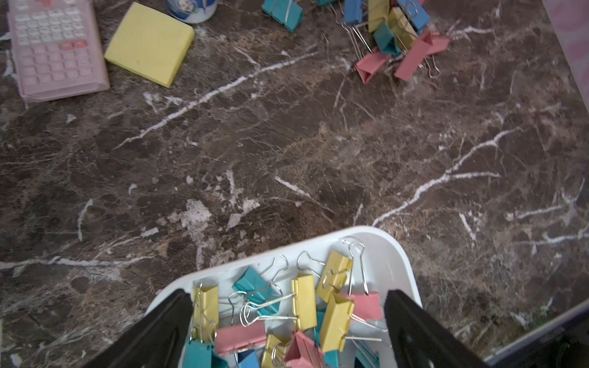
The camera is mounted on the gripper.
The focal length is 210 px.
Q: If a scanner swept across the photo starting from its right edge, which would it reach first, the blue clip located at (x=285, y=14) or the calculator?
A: The blue clip
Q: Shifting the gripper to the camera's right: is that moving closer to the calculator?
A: No
